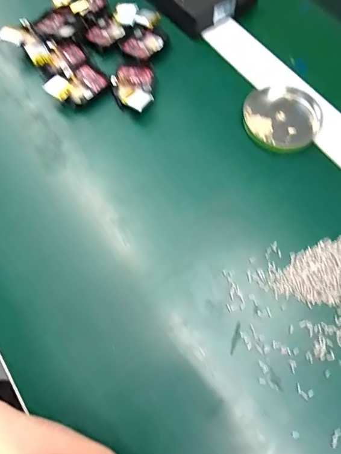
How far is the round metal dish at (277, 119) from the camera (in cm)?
30.4
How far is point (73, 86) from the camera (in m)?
0.308
